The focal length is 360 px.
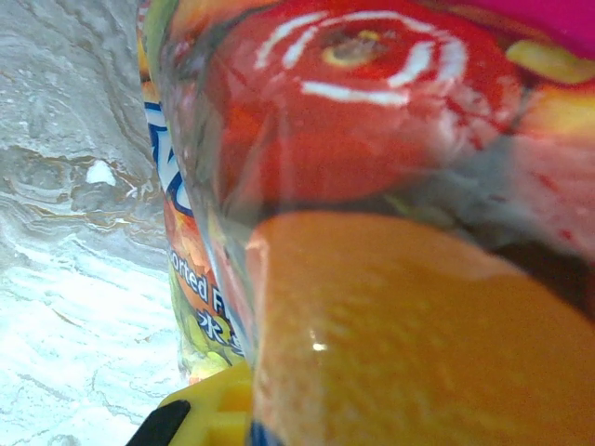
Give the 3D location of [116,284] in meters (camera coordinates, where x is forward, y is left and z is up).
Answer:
(0.268, 0.135, -0.046)

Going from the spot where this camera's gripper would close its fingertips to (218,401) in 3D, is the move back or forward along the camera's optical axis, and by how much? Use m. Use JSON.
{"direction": "back", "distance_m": 0.028}

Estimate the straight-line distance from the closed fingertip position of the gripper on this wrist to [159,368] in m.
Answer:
0.220

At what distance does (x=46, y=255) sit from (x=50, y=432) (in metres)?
0.137

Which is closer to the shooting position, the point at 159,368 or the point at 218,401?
the point at 218,401

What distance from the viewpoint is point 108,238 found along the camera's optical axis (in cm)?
26.6

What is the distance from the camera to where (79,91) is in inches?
10.15

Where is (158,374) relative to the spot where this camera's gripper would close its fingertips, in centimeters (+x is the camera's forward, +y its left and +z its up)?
(17.9, 10.7, -7.9)

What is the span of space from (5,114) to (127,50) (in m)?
0.101

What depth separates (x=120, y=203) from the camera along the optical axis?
0.865ft

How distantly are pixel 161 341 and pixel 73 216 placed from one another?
0.113 metres

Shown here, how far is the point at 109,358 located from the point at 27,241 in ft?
0.348

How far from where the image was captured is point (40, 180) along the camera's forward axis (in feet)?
0.862

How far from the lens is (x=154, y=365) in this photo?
0.892 ft

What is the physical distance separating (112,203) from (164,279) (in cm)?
6.7

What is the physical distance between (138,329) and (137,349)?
0.016m

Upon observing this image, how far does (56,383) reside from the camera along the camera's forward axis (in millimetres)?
274

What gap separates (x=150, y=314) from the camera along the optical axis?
26.9 centimetres

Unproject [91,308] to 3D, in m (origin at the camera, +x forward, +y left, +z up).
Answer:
(0.270, 0.155, -0.064)

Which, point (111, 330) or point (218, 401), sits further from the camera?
point (111, 330)

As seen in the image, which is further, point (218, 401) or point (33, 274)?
point (33, 274)

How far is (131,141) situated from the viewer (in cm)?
26.0

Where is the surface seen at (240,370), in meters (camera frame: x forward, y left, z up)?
(0.075, 0.012, -0.031)

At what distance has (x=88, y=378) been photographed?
273mm

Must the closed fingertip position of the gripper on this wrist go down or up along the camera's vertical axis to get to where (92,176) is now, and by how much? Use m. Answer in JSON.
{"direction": "up", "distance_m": 0.070}
